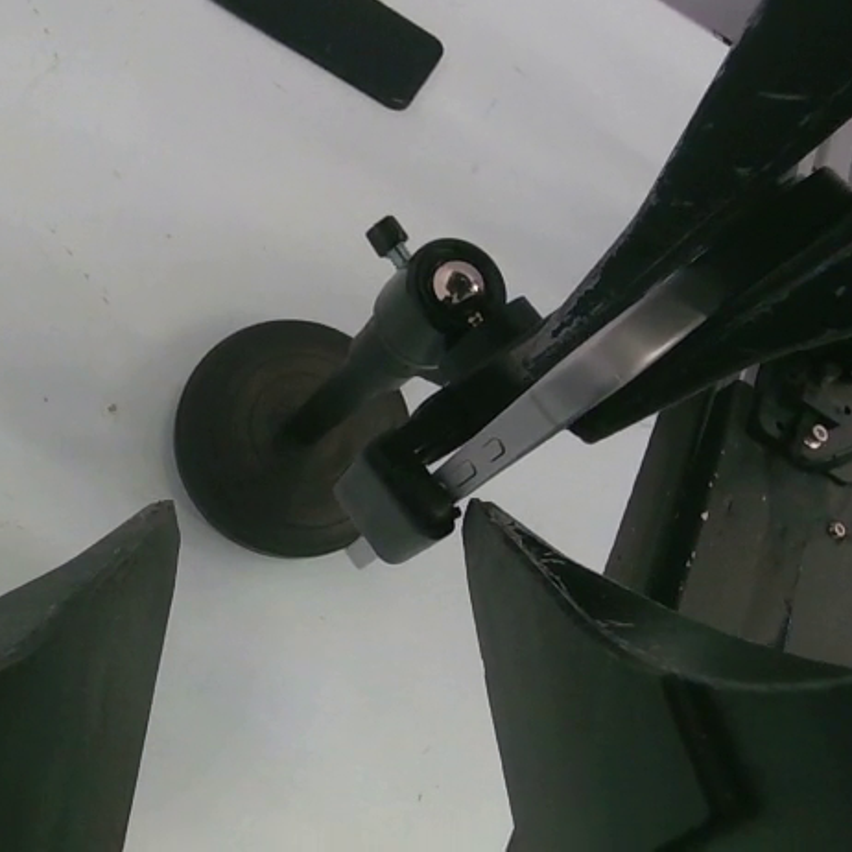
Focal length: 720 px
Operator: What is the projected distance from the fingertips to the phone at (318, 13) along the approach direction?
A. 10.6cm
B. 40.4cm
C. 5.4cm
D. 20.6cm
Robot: B. 40.4cm
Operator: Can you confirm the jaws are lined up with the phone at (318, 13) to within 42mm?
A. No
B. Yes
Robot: A. No
